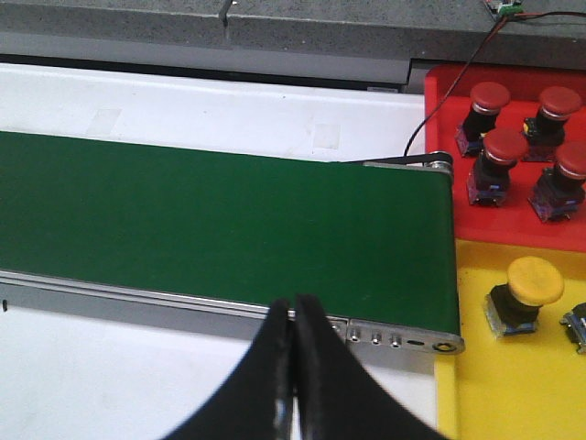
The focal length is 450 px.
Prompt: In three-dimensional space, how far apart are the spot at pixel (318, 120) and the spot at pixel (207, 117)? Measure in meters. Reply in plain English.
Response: ~0.137 m

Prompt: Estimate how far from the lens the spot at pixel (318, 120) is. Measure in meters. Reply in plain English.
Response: Roughly 0.547 m from the viewpoint.

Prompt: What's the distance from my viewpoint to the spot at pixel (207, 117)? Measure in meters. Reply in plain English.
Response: Maybe 0.559 m.

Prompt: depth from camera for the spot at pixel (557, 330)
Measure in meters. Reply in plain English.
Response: I'd estimate 0.378 m.

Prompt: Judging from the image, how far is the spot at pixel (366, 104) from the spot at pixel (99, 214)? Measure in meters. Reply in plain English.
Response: About 0.338 m apart.

